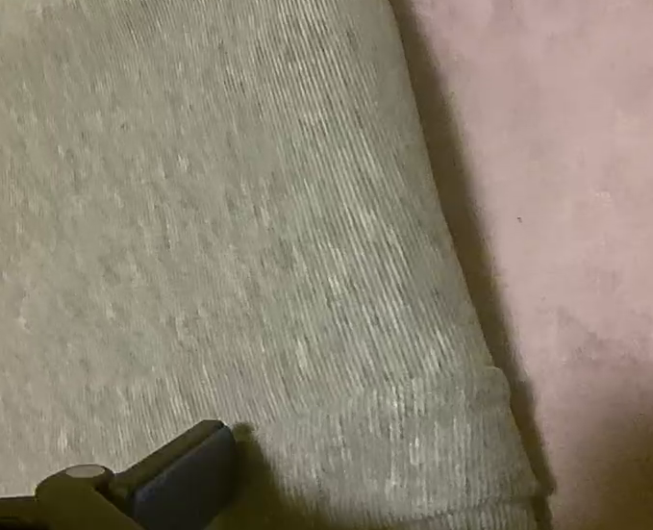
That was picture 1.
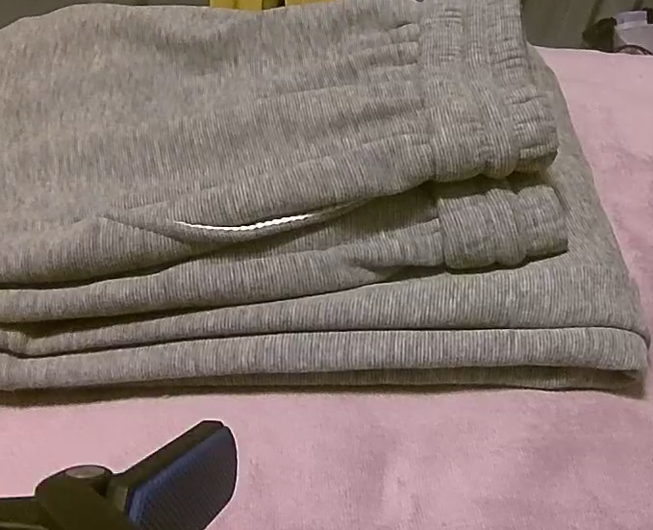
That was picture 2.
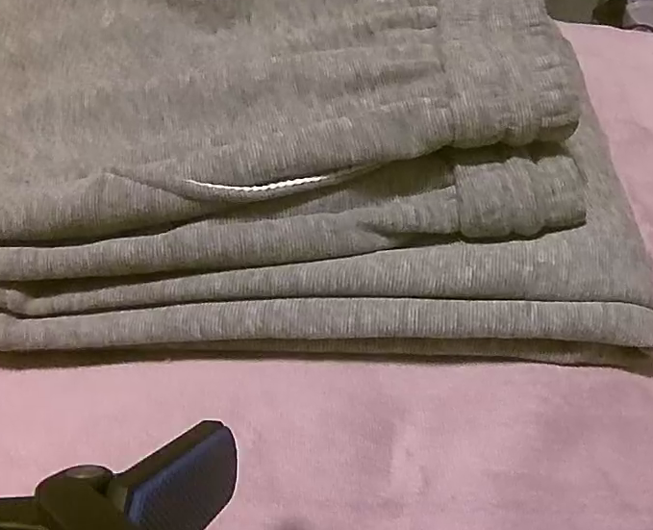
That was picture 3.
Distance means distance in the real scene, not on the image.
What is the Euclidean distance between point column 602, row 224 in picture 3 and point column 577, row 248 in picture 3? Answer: Going straight from point column 602, row 224 in picture 3 to point column 577, row 248 in picture 3 covers 0.023 m.
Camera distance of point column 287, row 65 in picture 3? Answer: Point column 287, row 65 in picture 3 has a depth from the camera of 0.309 m.
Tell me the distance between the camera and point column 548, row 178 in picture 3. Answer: Seen from the camera, point column 548, row 178 in picture 3 lies at a depth of 0.277 m.
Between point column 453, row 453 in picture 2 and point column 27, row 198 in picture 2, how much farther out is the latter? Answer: The distance from the camera to point column 27, row 198 in picture 2 exceeds that to point column 453, row 453 in picture 2 by 0.052 m.
